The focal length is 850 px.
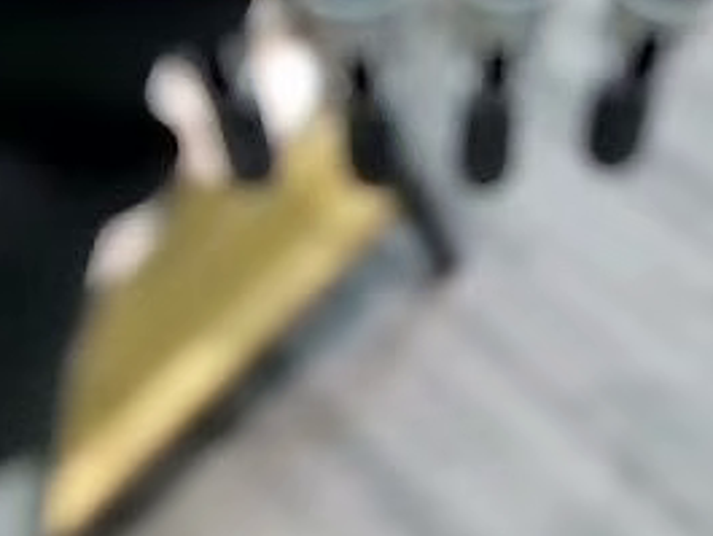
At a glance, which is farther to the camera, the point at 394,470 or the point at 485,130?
the point at 394,470

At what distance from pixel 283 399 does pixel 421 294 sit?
6.62 inches

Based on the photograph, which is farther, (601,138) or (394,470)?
(394,470)

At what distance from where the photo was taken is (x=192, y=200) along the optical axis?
2.610ft

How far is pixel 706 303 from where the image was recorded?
72.9 cm

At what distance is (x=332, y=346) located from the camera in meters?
0.84

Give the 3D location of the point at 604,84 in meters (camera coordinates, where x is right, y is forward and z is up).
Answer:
(0.038, 0.127, 0.028)

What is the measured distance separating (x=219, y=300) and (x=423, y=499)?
0.25 m

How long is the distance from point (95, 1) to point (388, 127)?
0.264 ft

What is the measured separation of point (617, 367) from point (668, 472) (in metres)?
0.10

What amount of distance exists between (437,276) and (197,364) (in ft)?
0.83

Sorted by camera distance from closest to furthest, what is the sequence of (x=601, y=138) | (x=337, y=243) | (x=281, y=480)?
(x=601, y=138)
(x=337, y=243)
(x=281, y=480)

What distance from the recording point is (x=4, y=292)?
8.3 cm

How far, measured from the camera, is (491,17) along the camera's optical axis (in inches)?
4.64

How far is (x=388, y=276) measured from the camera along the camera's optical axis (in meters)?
0.85

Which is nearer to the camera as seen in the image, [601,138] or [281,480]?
[601,138]

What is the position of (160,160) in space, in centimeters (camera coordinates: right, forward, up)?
(-1.8, 8.3, 1.0)

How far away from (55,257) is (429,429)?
0.71 meters

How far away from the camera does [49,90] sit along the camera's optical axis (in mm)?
71

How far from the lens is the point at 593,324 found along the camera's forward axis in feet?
2.48

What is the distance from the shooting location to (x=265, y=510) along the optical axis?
787 millimetres

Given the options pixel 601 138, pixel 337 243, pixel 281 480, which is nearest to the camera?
pixel 601 138

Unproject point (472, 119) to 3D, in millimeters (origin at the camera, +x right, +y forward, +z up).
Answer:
(20, 145, 25)
